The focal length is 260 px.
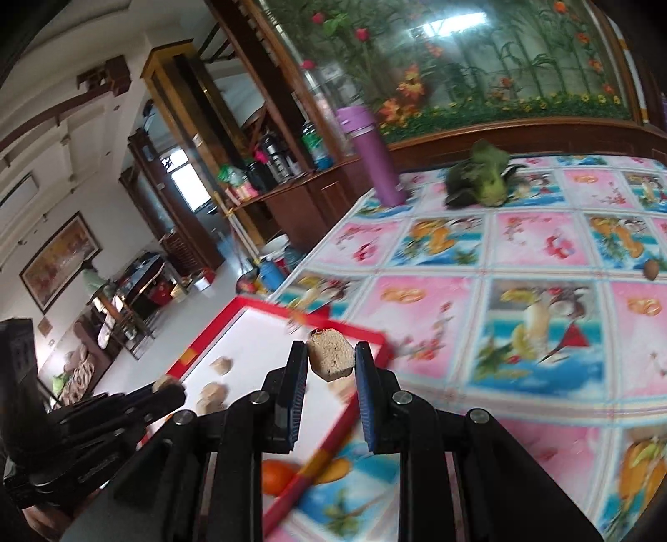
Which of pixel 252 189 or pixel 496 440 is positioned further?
pixel 252 189

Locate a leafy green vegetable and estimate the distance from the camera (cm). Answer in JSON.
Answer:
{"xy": [484, 179], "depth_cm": 30.9}

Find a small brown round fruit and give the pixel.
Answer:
(651, 269)

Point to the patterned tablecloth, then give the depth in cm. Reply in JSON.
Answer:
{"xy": [542, 292], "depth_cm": 18.7}

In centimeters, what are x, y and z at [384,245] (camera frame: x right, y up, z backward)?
(8.4, 5.7, -39.3)

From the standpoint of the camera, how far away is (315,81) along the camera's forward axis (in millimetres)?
1133

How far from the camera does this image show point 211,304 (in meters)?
2.550

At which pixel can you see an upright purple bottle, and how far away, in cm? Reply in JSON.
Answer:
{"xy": [371, 156], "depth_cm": 44.6}

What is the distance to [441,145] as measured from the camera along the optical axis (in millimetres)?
1006

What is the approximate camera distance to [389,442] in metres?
0.065

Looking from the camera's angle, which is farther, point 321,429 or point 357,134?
point 357,134

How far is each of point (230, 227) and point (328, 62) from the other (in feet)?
5.065

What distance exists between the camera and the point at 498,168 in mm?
304

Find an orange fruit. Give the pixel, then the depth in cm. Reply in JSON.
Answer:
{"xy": [276, 478], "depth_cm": 14.3}

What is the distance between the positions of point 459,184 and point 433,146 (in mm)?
905

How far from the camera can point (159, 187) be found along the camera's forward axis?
279.2 centimetres

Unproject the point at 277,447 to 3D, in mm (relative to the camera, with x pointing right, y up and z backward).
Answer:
(-16, -50, -65)

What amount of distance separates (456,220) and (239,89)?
516.2cm

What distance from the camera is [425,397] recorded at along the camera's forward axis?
0.590ft

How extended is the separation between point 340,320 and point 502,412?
0.206 meters

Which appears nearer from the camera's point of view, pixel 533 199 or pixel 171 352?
pixel 533 199

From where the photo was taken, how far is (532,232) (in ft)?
0.822
